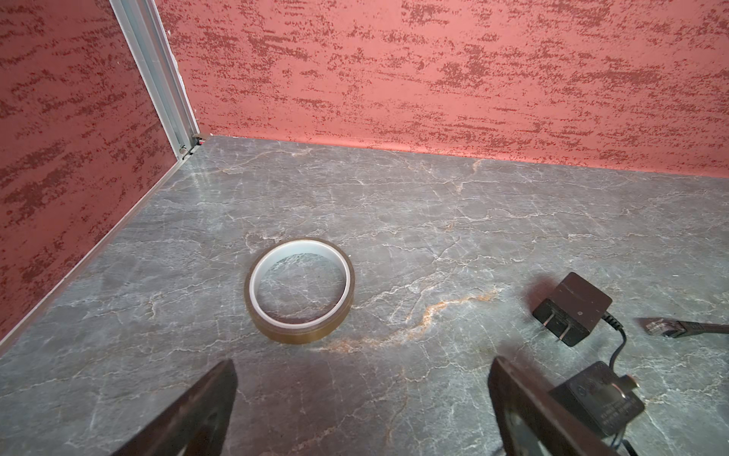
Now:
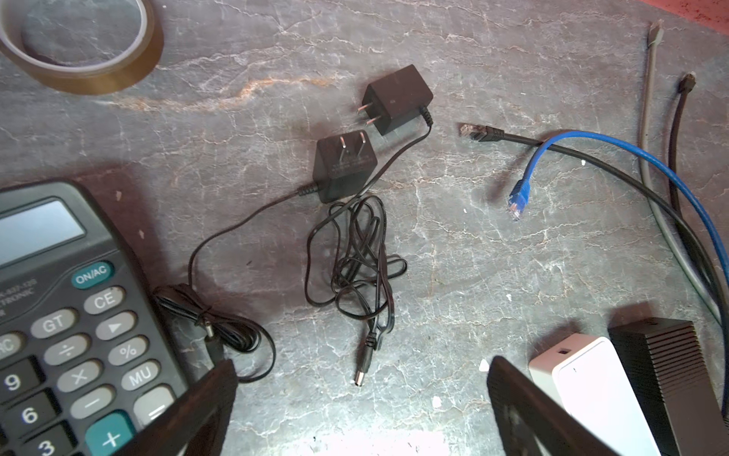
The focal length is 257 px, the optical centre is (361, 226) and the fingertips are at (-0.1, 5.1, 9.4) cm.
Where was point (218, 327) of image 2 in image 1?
out of view
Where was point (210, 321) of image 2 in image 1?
out of view
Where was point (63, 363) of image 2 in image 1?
out of view
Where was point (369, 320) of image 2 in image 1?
out of view
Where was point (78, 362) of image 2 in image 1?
out of view
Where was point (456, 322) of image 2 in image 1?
out of view
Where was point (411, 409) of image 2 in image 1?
out of view
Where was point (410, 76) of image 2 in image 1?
[580, 284]
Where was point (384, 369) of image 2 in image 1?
out of view
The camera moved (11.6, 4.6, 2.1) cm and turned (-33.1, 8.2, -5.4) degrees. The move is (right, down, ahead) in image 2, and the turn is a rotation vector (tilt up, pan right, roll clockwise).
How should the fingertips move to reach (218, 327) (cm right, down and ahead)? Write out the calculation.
In image 1: out of view, so can't triangulate
Depth by eye ~ 15.3 cm
Right of the camera ~ -8.5 cm
Down from the camera ~ 5.6 cm
Offset = (right, down, depth) - fingertips = (-8.5, 5.6, 15.3) - (-0.1, 5.1, 9.4) = (-8.4, 0.5, 5.9) cm
Would closing now pinch that exact spot? no
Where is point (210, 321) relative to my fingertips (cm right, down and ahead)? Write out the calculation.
In image 1: out of view, so can't triangulate
Depth by eye ~ 15.1 cm
Right of the camera ~ -8.9 cm
Down from the camera ~ 5.2 cm
Offset = (right, down, depth) - fingertips = (-8.9, 5.2, 15.1) - (-0.1, 5.1, 9.4) = (-8.8, 0.1, 5.7) cm
Would closing now pinch that exact spot? no
